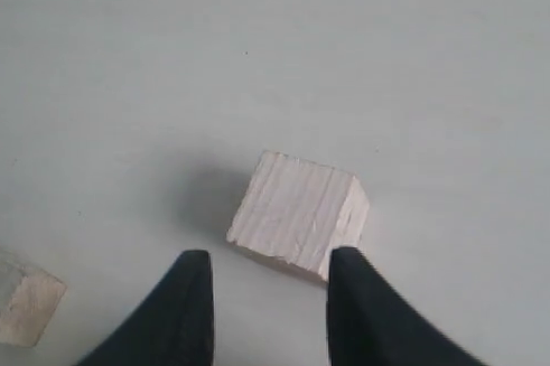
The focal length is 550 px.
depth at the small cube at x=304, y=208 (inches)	10
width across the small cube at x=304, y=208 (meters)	0.06
